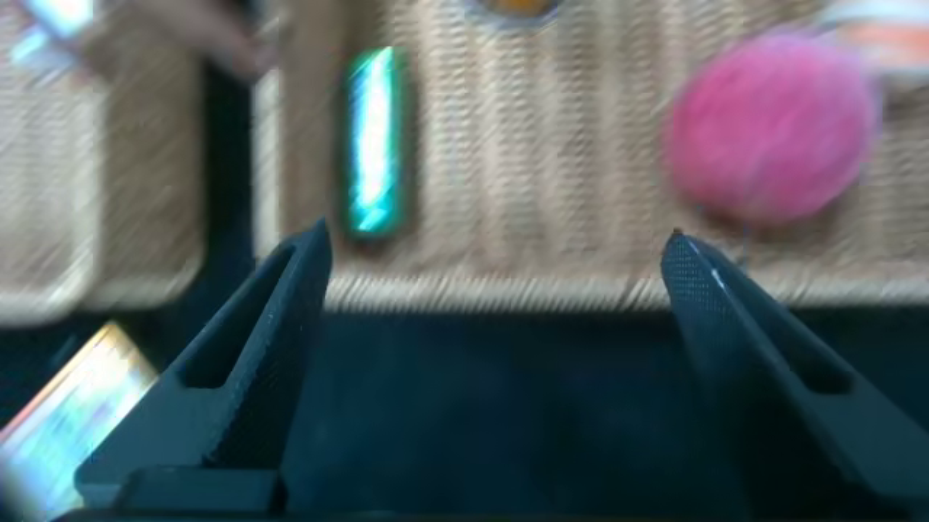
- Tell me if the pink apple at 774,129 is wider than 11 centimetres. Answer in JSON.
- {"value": false}
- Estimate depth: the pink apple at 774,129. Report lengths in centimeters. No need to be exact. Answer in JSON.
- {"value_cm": 15}
